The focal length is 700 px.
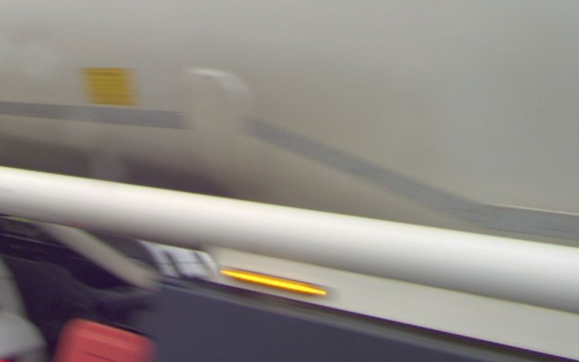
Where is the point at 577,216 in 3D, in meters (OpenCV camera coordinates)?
(0.63, 0.08, 1.73)

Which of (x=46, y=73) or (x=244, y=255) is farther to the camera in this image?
(x=244, y=255)

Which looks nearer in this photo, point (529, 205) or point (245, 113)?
point (529, 205)

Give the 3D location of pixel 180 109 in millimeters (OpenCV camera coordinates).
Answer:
(-286, -182, 1803)

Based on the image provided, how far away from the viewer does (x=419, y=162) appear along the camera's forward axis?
164 cm

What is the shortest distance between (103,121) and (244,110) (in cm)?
43

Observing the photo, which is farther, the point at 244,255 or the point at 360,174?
the point at 244,255

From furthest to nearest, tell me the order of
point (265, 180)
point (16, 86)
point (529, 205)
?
point (16, 86)
point (265, 180)
point (529, 205)

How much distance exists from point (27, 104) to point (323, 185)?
3.27 ft

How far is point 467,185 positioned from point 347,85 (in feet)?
1.13

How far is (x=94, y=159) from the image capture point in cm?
228

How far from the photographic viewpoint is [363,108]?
1.59 metres

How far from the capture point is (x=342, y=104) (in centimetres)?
163

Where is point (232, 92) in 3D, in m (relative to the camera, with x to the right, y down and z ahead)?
(-0.15, -0.23, 1.85)

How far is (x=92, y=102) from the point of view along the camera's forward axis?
2.03 m

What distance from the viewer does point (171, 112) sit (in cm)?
181

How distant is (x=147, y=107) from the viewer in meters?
1.89

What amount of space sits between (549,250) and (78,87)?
131 cm

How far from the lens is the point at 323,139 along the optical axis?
1.69 metres

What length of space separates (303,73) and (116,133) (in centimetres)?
70

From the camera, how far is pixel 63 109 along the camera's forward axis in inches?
82.2

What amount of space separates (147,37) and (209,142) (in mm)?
346

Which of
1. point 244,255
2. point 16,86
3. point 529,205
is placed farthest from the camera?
point 244,255
